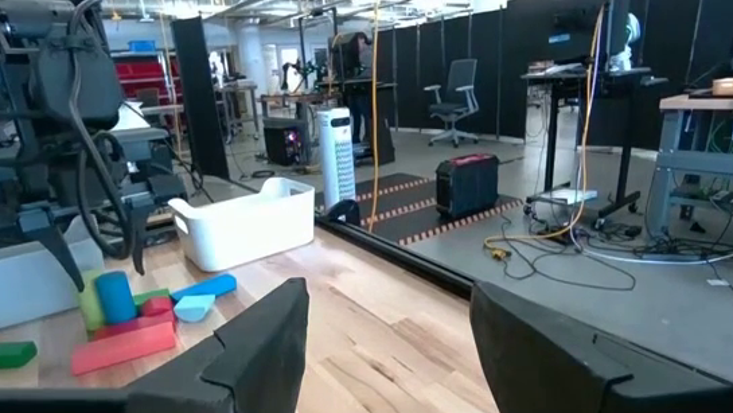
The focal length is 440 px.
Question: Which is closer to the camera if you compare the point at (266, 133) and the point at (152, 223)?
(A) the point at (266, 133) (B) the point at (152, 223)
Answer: (B)

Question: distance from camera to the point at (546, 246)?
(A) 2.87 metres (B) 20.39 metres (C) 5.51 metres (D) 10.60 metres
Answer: (A)

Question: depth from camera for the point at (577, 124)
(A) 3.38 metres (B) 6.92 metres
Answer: (A)

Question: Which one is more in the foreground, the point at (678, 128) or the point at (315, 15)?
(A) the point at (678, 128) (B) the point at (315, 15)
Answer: (A)

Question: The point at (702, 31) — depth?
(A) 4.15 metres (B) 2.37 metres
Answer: (A)

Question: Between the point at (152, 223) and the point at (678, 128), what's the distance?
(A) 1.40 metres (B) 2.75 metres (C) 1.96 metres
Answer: (B)

